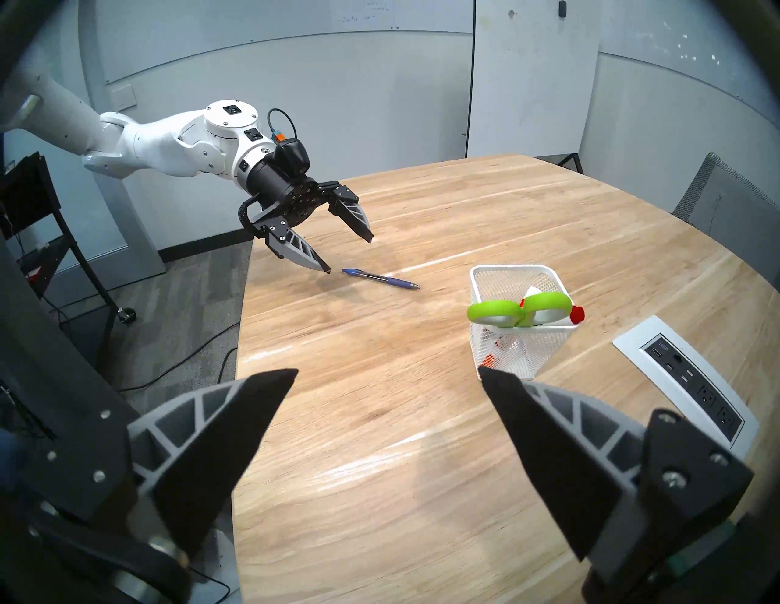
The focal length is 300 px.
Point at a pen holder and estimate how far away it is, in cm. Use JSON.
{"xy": [518, 351], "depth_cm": 29.2}
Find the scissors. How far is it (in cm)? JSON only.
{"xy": [548, 307], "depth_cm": 19.0}
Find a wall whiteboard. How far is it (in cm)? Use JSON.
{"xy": [196, 32], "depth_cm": 124.5}
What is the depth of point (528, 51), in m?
1.706
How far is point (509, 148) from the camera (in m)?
2.156
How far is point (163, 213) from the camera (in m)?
1.780
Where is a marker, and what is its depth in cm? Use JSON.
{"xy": [350, 271], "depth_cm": 50.8}
